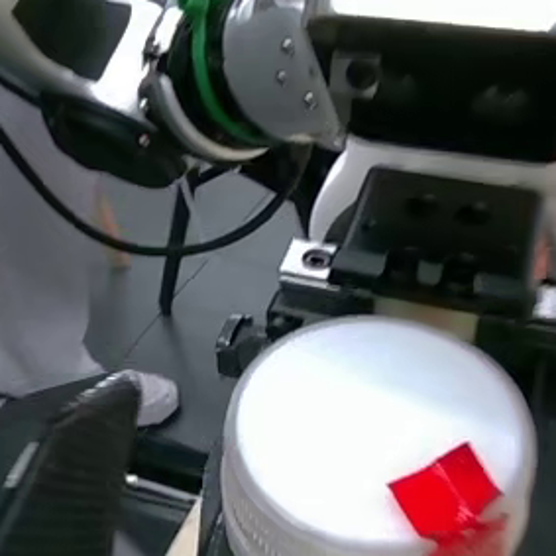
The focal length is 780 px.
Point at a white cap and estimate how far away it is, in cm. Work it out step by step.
Position in the image: (354, 401)
Endpoints: (222, 479), (533, 479)
Span in the image = 533 - 222 = 311 px
Actual span ~ 3.8 cm
Depth = focal length * actual span / span in the image = 780 * 3.8 / 311 = 9.5 cm
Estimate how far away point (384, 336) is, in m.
0.107
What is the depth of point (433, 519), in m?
0.086
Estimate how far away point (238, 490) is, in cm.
9.3
